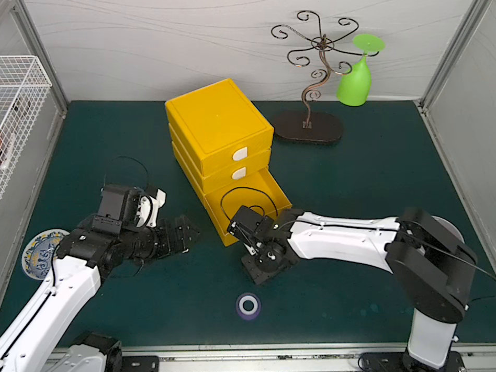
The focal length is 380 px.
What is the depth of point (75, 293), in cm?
50.7
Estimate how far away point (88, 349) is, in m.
0.638
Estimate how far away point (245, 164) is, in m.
0.917
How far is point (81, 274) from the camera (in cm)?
53.2
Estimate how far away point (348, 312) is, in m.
0.834
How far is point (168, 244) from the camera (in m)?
0.694
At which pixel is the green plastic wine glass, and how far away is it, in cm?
(353, 88), 97.6 cm
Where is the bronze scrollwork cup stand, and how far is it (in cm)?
(304, 126), 115.8 cm
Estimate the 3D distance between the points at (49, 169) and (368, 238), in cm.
89.5
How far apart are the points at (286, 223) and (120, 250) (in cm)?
27.7
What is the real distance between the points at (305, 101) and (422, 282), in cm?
67.5
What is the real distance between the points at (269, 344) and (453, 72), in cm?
92.2
